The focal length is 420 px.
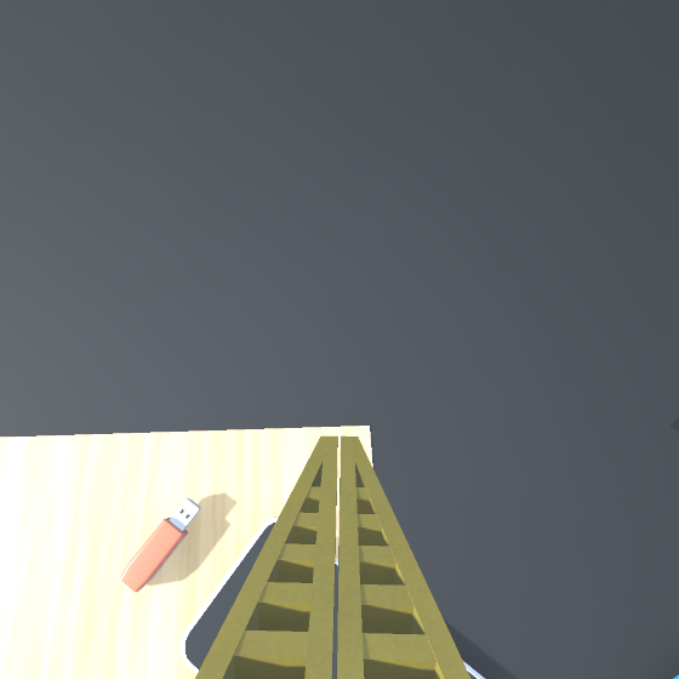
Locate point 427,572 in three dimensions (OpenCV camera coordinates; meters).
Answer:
(0.045, 0.119, 0.212)

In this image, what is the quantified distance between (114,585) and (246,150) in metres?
0.265

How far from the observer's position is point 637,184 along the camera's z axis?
33.3 centimetres

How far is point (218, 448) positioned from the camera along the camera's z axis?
0.218 meters

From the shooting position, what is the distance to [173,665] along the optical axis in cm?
18.4

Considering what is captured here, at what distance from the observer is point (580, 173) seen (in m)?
0.328

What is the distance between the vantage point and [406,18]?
0.363m

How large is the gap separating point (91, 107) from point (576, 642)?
0.429m

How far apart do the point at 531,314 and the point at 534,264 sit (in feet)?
0.129

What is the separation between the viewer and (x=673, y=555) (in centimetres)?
23.4

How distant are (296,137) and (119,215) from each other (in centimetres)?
13.2

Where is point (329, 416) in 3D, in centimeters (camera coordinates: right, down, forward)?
(-0.6, 4.3, 23.3)

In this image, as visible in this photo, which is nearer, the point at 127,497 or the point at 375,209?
the point at 127,497

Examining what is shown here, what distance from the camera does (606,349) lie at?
27.5 cm

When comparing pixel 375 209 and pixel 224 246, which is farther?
pixel 375 209

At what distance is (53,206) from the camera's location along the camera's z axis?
0.252 meters
